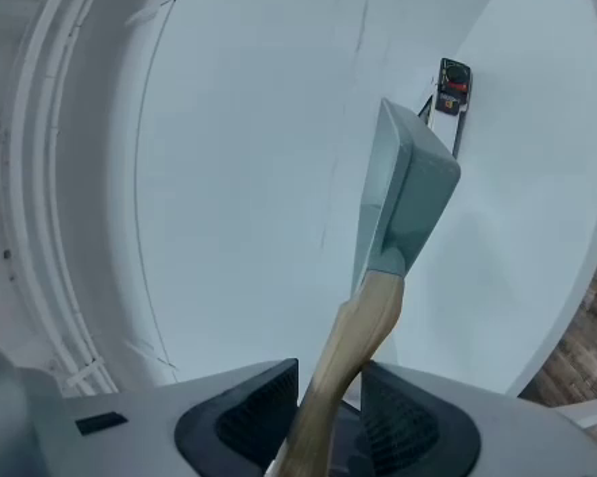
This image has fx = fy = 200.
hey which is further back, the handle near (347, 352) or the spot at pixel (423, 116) The spot at pixel (423, 116)
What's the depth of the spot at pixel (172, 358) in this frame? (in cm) Around 142.6 cm
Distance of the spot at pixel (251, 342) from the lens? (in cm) Around 105.3 cm
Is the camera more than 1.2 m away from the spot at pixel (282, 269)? No
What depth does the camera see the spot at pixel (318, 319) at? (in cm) Around 88.3 cm
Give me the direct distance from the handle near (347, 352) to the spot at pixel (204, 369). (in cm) Around 169.4 cm
